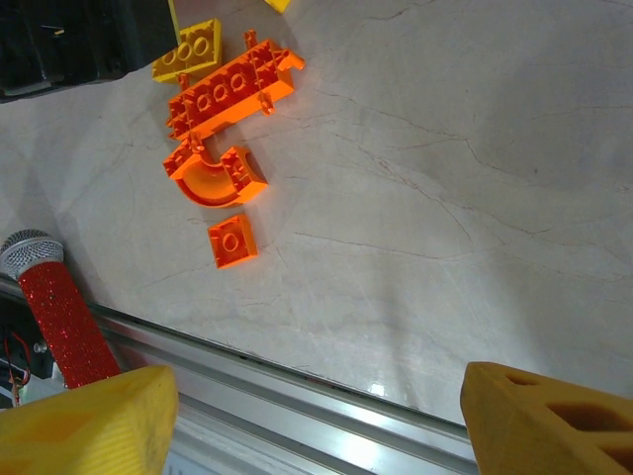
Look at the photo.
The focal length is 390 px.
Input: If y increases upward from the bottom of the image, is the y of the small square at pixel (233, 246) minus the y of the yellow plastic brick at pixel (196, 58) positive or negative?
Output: Negative
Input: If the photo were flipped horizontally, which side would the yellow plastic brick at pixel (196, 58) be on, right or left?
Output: Right
